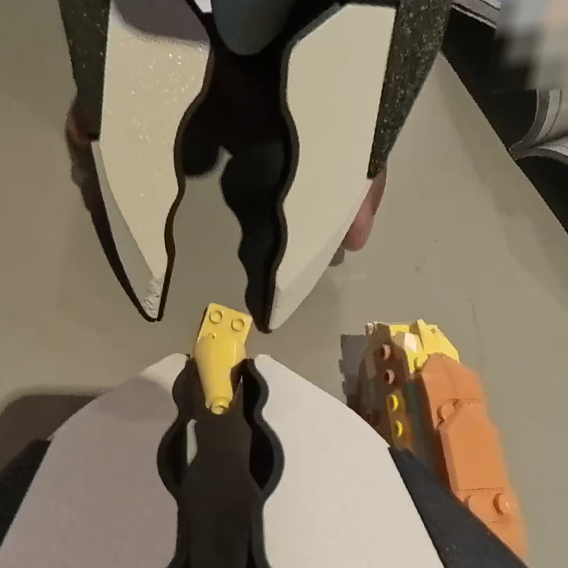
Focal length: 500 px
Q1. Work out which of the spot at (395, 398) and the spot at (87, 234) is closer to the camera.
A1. the spot at (395, 398)

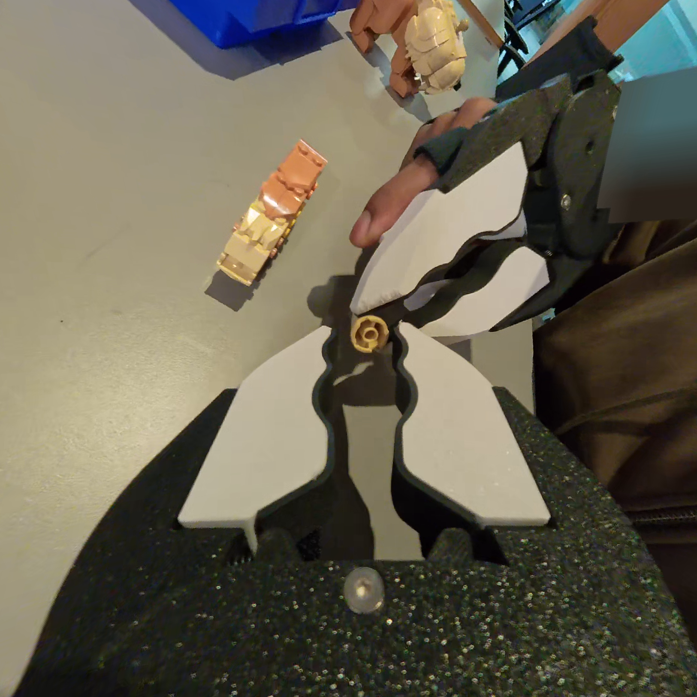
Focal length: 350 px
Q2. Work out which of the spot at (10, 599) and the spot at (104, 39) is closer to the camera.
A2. the spot at (10, 599)

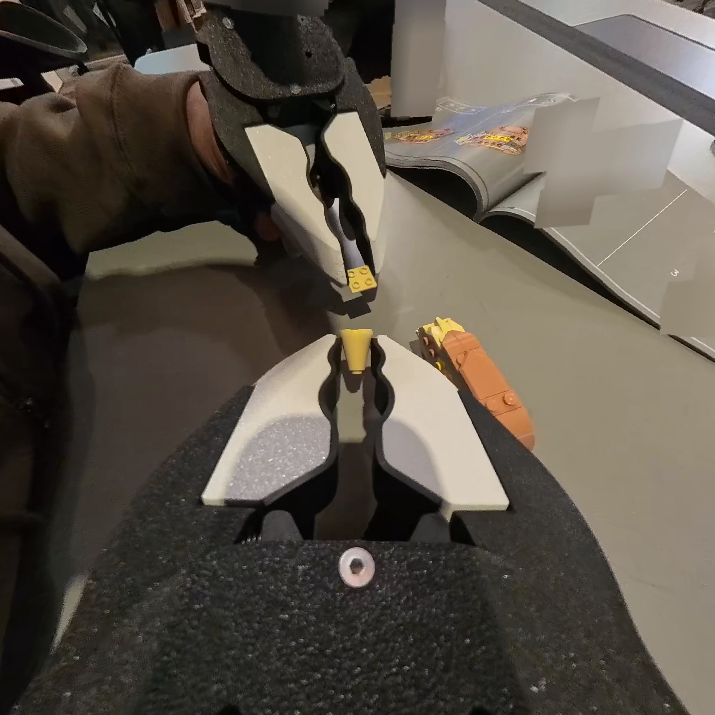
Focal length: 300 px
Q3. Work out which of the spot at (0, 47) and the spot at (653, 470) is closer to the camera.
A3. the spot at (653, 470)

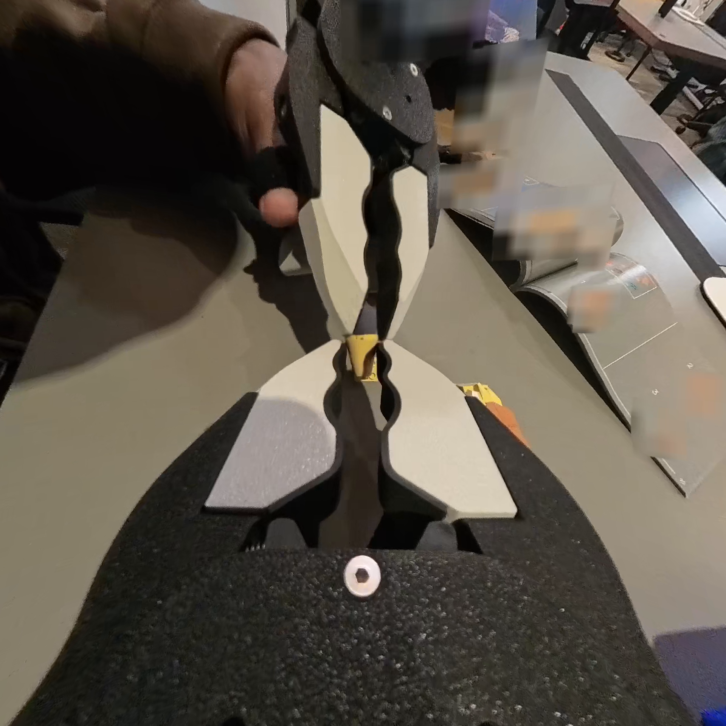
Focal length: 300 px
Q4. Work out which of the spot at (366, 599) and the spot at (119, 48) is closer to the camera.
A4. the spot at (366, 599)

